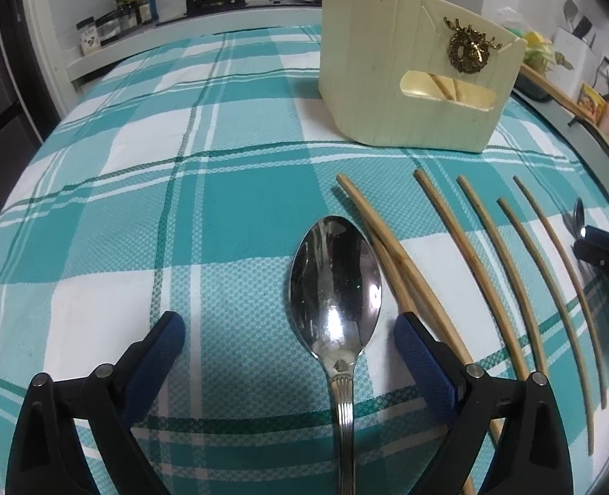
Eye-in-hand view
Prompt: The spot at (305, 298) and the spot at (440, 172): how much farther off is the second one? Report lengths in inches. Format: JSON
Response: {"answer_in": 2.6}

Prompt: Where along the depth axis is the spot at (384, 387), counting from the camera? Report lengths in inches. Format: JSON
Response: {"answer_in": 3.8}

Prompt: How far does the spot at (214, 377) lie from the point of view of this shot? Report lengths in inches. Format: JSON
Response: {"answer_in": 3.8}

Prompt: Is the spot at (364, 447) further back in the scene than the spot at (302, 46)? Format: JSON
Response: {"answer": false}

